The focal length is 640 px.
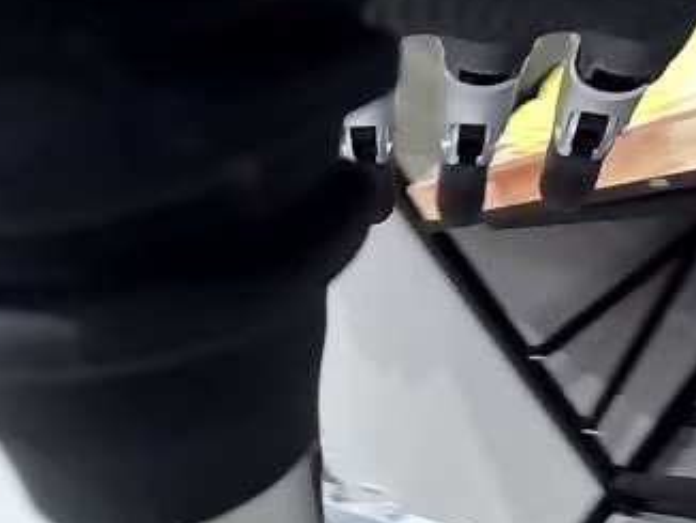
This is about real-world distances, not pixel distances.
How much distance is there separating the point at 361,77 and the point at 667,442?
1.125 m

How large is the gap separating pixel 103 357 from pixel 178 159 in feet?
0.074

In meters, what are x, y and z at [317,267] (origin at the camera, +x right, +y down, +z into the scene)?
(-0.004, 0.001, 0.075)

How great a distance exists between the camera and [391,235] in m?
0.922

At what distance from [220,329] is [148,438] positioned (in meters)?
0.017

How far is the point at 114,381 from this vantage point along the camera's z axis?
0.232 ft

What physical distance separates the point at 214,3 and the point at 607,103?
12.8 cm

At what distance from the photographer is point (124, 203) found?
61mm

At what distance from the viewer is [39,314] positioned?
2.55 inches

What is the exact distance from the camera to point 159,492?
0.258 feet

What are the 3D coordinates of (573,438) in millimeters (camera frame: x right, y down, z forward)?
(356, 280, 1003)

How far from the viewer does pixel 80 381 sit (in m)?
0.070

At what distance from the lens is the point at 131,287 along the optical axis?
0.066m

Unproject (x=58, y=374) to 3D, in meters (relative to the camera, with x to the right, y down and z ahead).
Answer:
(-0.030, 0.012, 0.068)

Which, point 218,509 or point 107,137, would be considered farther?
point 218,509

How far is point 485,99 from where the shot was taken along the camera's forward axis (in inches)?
6.84

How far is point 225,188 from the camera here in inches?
2.54

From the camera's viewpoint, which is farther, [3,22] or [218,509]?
[218,509]

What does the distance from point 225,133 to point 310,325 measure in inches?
1.16
